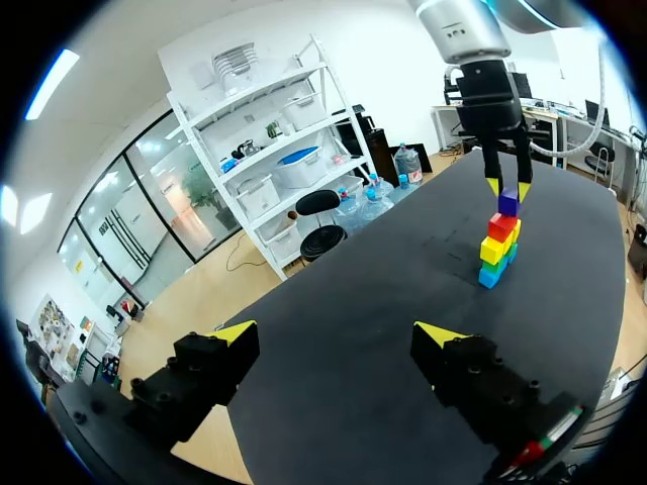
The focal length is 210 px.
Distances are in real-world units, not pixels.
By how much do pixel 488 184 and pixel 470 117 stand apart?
0.470 metres

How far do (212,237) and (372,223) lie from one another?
10.086 feet

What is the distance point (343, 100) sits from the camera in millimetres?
1351

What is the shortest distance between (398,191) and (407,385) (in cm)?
136.1

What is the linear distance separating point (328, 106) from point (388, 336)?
7.113 feet

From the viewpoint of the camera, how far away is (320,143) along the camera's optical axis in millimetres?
1821

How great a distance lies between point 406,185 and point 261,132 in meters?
1.265

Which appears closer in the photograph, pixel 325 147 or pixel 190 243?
pixel 325 147

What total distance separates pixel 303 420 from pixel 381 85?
2.805 metres

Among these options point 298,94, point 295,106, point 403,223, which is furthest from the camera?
point 298,94

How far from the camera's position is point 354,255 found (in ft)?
1.630

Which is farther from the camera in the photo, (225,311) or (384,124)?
(384,124)

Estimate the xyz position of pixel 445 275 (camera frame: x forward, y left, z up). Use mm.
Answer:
(354, -207, -52)

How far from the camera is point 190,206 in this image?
2548mm

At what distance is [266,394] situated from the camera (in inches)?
11.42

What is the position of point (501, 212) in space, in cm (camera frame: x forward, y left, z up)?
(23.9, -24.9, 5.1)

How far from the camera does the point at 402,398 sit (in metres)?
0.224

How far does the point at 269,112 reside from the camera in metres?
1.517

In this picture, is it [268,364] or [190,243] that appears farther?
[190,243]

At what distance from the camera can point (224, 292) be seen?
1948 mm

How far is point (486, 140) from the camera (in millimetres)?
200

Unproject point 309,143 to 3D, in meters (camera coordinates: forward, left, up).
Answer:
(1.776, 0.217, 0.942)

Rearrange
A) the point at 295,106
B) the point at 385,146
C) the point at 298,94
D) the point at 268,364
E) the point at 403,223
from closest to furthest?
the point at 268,364 < the point at 403,223 < the point at 295,106 < the point at 298,94 < the point at 385,146
